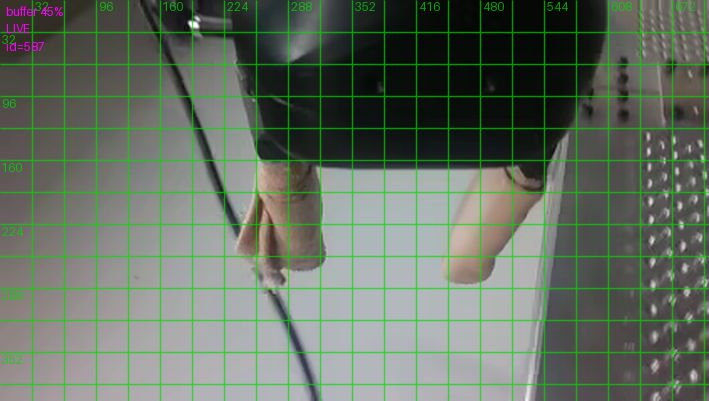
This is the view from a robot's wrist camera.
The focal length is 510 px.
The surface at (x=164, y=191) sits 46.0cm from the camera.
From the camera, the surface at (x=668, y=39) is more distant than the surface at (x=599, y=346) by 23.3cm.
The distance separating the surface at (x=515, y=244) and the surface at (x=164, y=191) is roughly 30.6cm.
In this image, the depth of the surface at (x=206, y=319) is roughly 35.7cm.
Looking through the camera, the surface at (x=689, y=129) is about 44.2cm away.
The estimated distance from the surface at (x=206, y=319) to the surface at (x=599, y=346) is 25.8cm.
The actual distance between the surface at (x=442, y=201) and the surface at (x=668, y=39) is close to 34.1cm.
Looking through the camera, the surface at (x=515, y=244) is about 37.7cm away.
